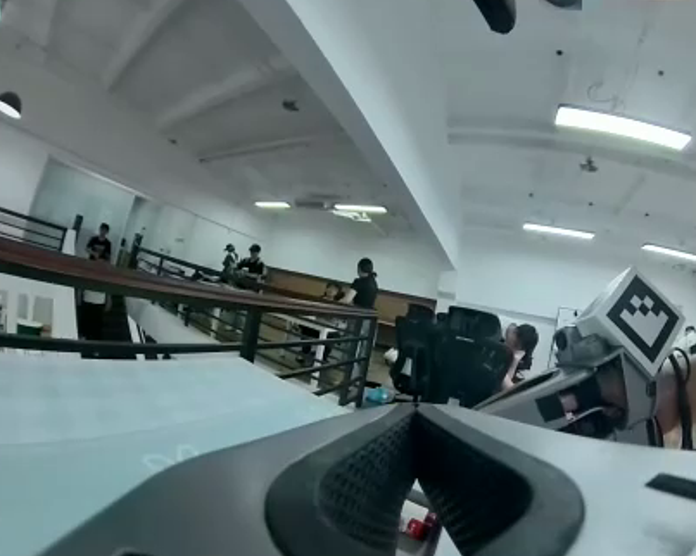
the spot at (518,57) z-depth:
176.4 centimetres
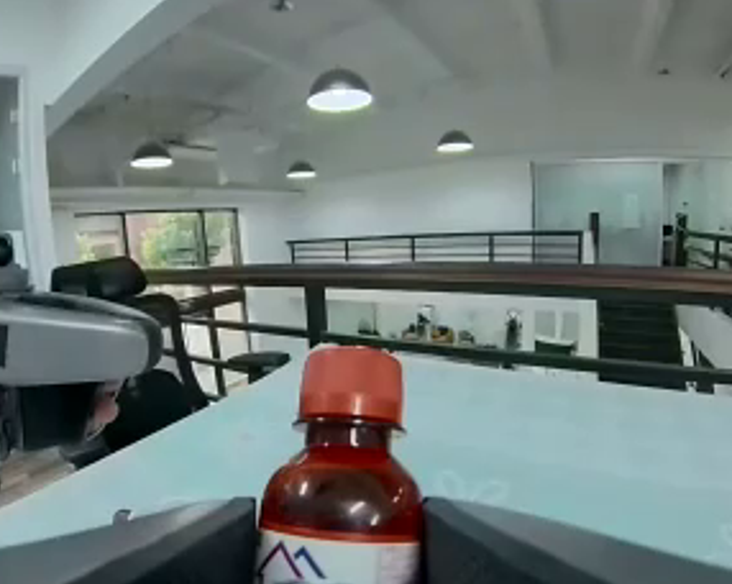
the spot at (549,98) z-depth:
566.5 centimetres
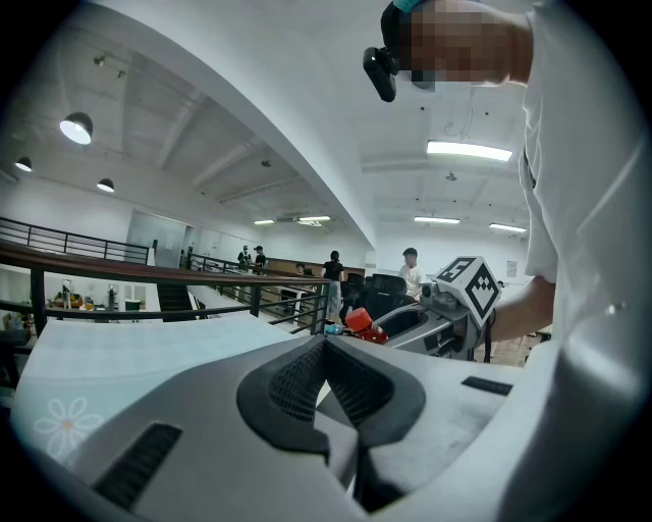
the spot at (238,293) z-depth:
361.2 centimetres
